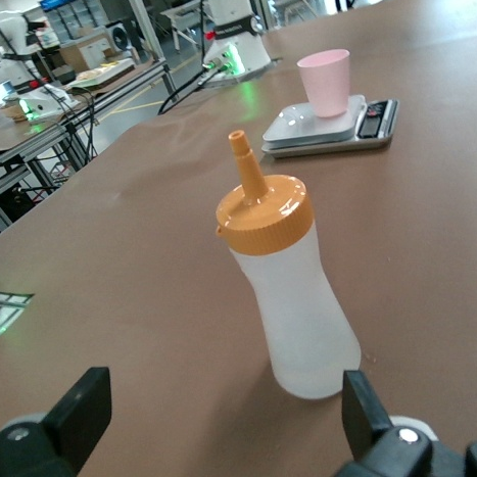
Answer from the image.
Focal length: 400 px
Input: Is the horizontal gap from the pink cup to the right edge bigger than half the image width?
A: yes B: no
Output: B
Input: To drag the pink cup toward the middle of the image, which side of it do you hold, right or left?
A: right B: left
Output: B
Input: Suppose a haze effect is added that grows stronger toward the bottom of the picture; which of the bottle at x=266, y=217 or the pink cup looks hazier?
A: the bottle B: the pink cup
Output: A
